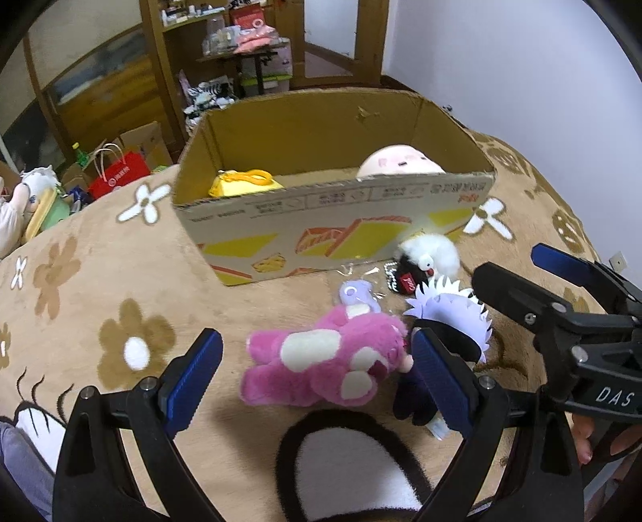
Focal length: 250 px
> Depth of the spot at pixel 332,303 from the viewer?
212 millimetres.
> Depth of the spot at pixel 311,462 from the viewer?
143 millimetres.
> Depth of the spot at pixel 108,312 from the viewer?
200 millimetres.
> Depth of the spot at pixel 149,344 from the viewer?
187 millimetres.
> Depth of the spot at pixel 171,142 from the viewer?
1023 millimetres.
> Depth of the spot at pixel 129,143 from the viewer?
805 millimetres.
